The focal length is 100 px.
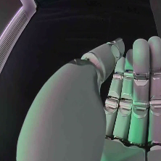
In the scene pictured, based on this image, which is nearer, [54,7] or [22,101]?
[22,101]

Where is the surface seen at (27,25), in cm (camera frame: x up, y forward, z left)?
(67.4, 133.8, 83.4)

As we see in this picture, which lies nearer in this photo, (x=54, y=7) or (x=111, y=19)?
(x=111, y=19)

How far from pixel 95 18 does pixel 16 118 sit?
112.9 cm

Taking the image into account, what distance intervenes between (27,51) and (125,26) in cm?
111.2

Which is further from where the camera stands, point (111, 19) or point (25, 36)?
point (25, 36)

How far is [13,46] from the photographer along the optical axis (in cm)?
125.4

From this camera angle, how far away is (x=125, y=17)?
843mm

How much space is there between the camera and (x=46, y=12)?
1296mm

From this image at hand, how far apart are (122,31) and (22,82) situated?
42.40 inches

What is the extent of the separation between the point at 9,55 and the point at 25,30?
387 mm

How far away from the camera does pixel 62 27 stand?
1042 millimetres

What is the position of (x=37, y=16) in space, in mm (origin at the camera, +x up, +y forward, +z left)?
(777, 1336, 684)

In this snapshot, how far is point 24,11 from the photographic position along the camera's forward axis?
1305 mm

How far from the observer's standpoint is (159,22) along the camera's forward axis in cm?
35.0

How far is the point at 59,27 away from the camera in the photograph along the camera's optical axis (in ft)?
3.48

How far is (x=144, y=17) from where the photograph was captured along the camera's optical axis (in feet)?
2.57

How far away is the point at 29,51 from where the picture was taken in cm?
108.9

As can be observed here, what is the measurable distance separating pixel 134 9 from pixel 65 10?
853mm

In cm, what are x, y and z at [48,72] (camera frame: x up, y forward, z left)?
(5.7, 88.5, 29.9)

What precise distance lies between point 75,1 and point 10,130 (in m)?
1.42
